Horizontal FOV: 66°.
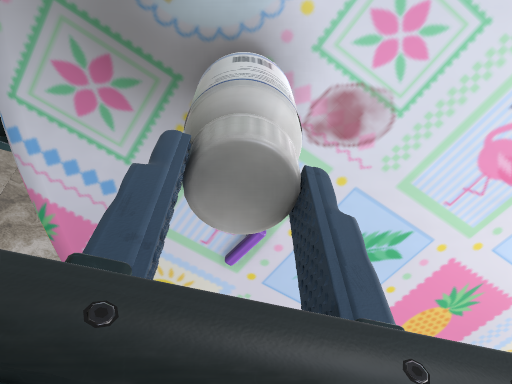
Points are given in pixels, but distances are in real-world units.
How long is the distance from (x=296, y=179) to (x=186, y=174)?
39 millimetres

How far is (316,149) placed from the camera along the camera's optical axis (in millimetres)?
278

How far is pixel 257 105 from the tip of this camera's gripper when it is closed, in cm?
2.7

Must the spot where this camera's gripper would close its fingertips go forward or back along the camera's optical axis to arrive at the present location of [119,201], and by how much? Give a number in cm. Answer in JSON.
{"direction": "back", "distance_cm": 5.3}

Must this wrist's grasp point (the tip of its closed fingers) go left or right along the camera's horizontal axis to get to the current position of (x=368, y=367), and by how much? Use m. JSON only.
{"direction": "right", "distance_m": 0.023}

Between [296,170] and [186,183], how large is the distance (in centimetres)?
3.9

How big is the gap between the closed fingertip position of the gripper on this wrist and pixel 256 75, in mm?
47

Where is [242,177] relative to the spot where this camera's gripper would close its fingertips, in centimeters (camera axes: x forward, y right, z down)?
(-1.4, 0.1, 0.3)

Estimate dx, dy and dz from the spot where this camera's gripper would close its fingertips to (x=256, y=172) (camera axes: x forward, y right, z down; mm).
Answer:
(-15, 5, 1)

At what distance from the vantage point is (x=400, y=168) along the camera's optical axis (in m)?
0.29

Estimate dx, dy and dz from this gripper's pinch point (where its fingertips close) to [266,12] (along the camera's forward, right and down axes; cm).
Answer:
(7.9, 1.1, -9.7)

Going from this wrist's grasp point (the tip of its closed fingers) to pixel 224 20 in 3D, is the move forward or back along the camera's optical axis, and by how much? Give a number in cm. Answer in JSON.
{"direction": "forward", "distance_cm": 8.1}

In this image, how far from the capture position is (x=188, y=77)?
0.823ft

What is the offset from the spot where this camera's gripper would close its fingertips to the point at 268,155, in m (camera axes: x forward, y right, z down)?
(-0.018, 0.009, -0.005)

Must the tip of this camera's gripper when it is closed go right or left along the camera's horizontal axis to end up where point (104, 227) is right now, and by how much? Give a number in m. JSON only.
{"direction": "left", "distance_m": 0.029}

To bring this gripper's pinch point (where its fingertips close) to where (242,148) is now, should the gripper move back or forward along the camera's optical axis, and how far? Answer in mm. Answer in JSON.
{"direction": "back", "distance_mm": 20}

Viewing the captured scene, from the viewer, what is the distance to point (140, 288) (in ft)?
0.20

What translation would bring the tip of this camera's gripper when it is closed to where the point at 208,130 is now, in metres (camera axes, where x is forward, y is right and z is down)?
(-0.011, -0.012, -0.014)

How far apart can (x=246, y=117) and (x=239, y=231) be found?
0.04m

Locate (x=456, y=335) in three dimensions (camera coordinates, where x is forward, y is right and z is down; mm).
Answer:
(382, 194, 139)
